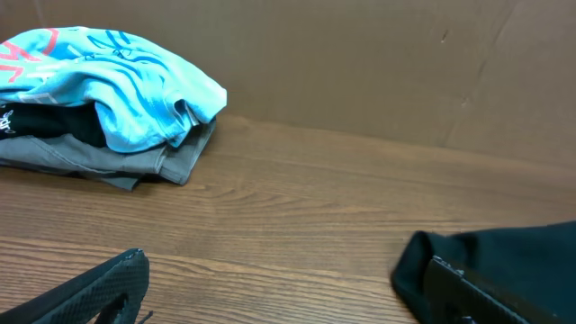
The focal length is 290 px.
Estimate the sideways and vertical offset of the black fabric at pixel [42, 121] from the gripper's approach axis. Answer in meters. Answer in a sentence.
The sideways and vertical offset from the gripper's axis to the black fabric at pixel [42, 121] is 0.285 meters to the left and 0.031 meters down.

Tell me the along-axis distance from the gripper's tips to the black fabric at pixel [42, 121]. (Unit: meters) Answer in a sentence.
Along the tool axis, the black fabric at pixel [42, 121] sits beyond the tool tip by 0.250 meters.

